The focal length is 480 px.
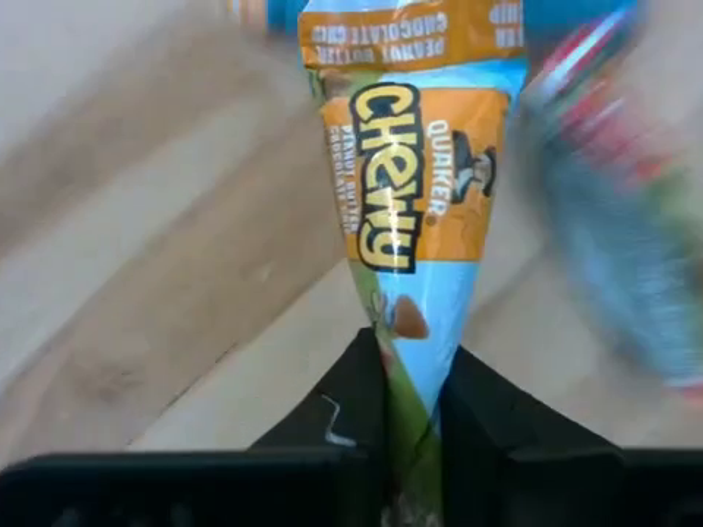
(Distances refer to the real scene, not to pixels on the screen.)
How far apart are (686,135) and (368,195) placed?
0.150m

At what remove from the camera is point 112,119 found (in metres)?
0.137

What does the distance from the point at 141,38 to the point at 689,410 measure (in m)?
0.232

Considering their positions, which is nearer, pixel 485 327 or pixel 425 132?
pixel 425 132

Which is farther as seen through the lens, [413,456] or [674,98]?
[674,98]

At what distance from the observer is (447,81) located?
7.5 centimetres

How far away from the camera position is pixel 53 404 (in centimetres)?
14.6

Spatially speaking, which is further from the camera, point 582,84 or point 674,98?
point 674,98

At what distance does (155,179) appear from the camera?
141 millimetres

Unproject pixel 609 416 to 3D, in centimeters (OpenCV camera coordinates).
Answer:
(9.8, 5.8, 17.6)

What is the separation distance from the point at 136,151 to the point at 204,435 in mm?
91

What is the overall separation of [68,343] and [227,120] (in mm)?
83

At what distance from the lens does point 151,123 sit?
0.139 metres

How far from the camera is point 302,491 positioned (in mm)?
35

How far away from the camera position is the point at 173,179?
14.2cm

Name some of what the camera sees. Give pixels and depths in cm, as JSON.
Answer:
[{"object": "blue Chewy bar", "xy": [407, 192], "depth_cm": 7.3}]

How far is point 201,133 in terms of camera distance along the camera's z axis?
14.1cm

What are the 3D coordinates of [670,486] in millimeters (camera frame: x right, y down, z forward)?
(24, 17, 35)
